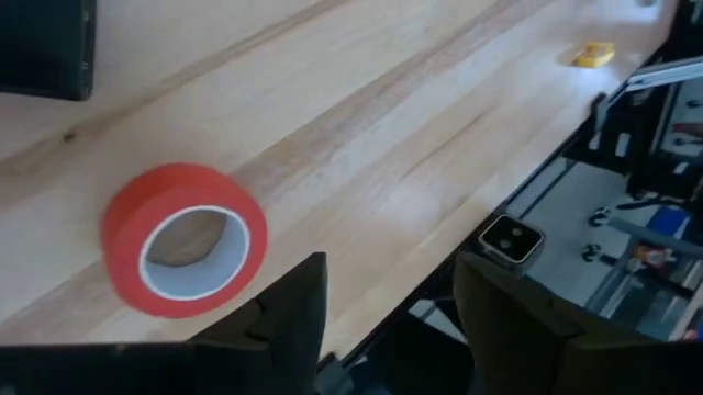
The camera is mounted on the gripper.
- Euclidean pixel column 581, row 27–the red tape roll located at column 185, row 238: 37 cm.
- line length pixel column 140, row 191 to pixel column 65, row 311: 6 cm.
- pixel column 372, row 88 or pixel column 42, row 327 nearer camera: Pixel column 42, row 327.
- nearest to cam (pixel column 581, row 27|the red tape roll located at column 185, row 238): The red tape roll located at column 185, row 238.
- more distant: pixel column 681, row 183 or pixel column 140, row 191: Pixel column 681, row 183.
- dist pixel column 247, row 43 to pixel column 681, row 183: 73 cm.
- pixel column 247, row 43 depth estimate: 15 cm.
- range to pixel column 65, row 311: 14 cm.
